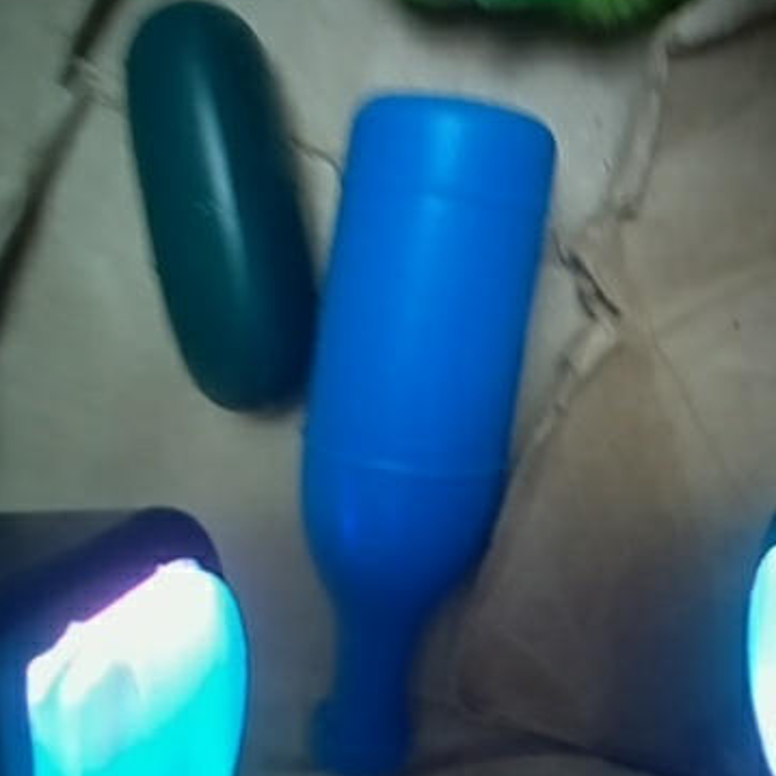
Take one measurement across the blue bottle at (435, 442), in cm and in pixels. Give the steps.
True size ≈ 3.2 cm
Edge pixels: (308, 422), (506, 454)
Apparent size = √((506 - 308)² + (454 - 422)²) = 201 px
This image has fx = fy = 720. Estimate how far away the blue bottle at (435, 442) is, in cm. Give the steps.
Depth = focal length × true size / apparent size = 720 × 3.2 / 201 = 11.5 cm
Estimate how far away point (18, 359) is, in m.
0.13
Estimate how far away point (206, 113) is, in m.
0.12
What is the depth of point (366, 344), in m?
0.11
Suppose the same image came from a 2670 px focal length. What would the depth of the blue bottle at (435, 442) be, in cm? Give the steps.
Depth = focal length × true size / apparent size = 2670 × 3.2 / 201 = 42.5 cm
